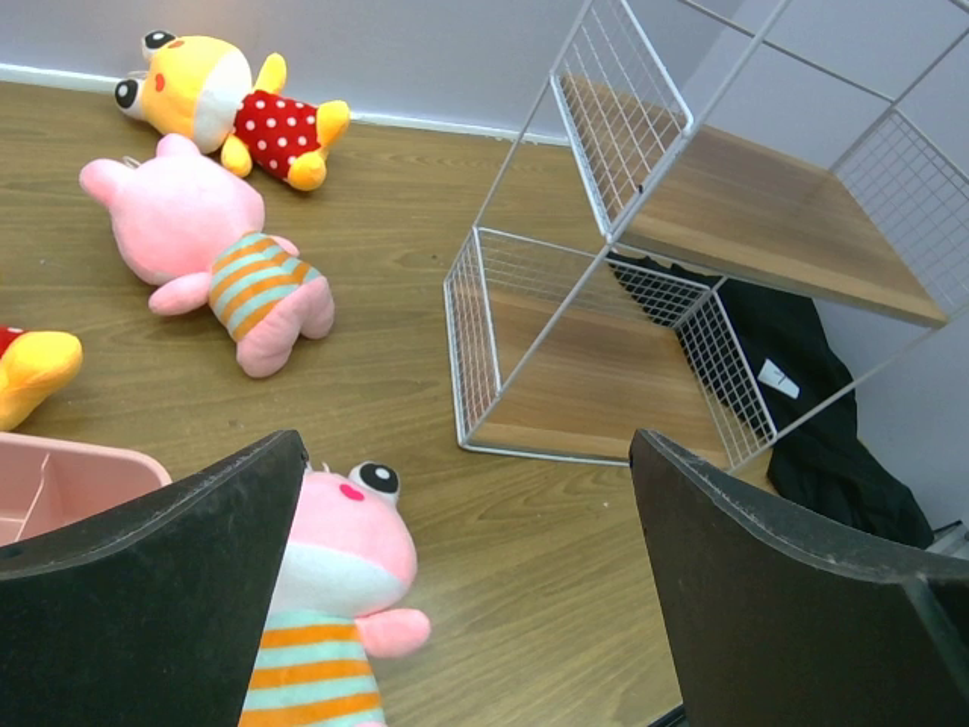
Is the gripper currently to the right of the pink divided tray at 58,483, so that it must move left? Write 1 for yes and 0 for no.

1

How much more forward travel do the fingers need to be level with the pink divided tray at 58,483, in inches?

about 3.1 in

